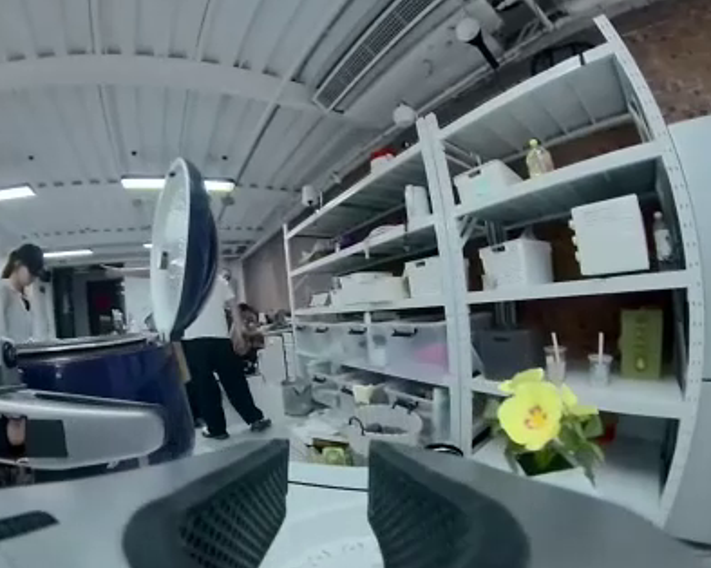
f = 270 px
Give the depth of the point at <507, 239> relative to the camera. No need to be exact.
165 centimetres, roughly.
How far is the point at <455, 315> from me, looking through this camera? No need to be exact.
Around 131 centimetres.
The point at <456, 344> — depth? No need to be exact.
Roughly 130 centimetres from the viewpoint.
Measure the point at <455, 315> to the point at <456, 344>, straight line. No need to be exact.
It comes to 14 centimetres.
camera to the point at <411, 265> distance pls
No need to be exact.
160 centimetres.
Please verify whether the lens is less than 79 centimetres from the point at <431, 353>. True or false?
false
